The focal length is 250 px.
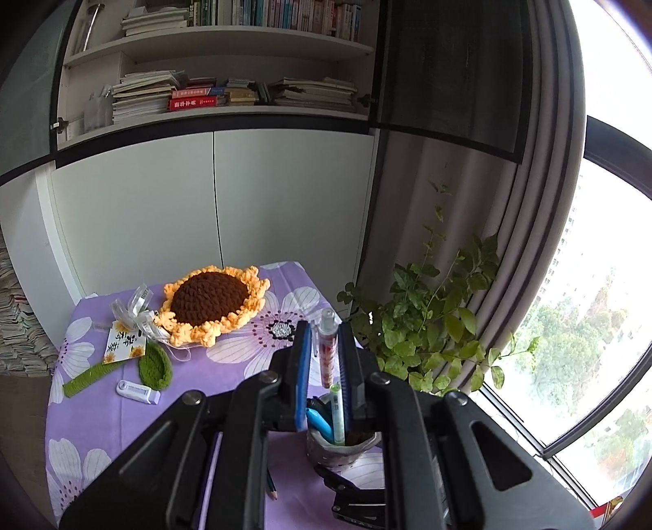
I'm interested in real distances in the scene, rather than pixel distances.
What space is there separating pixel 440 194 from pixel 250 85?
0.715m

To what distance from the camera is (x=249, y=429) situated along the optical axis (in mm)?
52

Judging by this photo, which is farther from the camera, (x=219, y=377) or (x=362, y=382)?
(x=219, y=377)

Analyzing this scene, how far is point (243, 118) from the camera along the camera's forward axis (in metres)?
0.565

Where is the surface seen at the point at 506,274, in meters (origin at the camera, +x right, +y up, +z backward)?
(0.473, -0.022, -0.540)

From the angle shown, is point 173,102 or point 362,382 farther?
point 173,102

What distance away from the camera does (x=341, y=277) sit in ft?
3.373

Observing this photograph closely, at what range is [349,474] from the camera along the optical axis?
218 millimetres

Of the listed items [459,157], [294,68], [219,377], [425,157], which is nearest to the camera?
[219,377]

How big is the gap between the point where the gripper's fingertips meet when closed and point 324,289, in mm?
888

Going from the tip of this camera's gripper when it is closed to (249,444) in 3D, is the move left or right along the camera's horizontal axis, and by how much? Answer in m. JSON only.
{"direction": "left", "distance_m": 0.019}

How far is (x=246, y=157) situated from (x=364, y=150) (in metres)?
0.391

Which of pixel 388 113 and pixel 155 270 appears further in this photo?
pixel 388 113

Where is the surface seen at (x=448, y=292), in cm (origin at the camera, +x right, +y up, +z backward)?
(33.1, -7.2, -62.5)

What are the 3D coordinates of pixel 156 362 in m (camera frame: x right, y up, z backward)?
(-0.254, -0.143, -0.288)

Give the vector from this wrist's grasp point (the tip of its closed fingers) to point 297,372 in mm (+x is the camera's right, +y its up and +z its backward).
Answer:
(-10, -2, 49)

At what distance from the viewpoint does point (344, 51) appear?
24.84 inches

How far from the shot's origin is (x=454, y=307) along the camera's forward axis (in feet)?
1.974

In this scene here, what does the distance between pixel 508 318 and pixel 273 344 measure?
617mm

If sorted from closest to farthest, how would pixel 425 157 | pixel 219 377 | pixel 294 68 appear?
pixel 219 377, pixel 425 157, pixel 294 68

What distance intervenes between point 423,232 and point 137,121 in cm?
90.8

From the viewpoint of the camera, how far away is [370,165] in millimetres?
817

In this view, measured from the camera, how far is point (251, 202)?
688 mm

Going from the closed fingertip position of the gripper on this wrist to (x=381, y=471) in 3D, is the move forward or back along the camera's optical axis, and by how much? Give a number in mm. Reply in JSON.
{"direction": "forward", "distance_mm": 90}

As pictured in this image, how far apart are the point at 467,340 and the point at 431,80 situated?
757 mm

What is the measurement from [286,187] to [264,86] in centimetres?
39.0

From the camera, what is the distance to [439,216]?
519 mm
